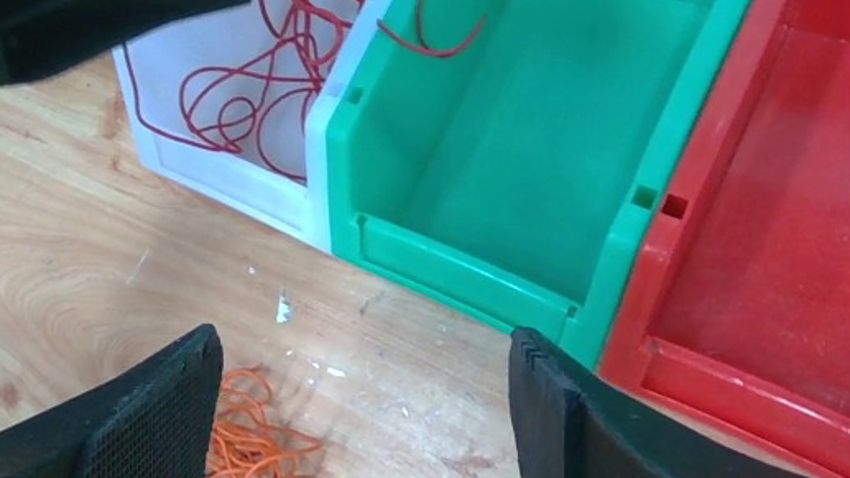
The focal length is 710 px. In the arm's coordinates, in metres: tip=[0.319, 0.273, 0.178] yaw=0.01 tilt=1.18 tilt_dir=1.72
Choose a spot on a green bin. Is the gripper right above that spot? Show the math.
Green bin: at (525, 110)
Where the gripper would land: (507, 405)
Error right in the picture ~ 0.015 m
Error up in the picture ~ 0.133 m
Picture right, in the arm's axes = (cos(yaw), sin(yaw)) = (cos(0.01), sin(0.01)) = (1.000, 0.010)
Picture up, in the arm's axes = (-sin(yaw), cos(yaw)) = (-0.010, 1.000)
Move = error right * picture right + error up * picture up = 0.015 * (1.000, 0.010) + 0.133 * (-0.010, 1.000) = (0.014, 0.133) m
Target = tip + move = (0.319, 0.273) + (0.014, 0.133) = (0.333, 0.406) m
Length of the move = sqrt(0.014**2 + 0.133**2) = 0.134 m
Lined up (within 0.02 m)? 0.134 >= 0.02, so no
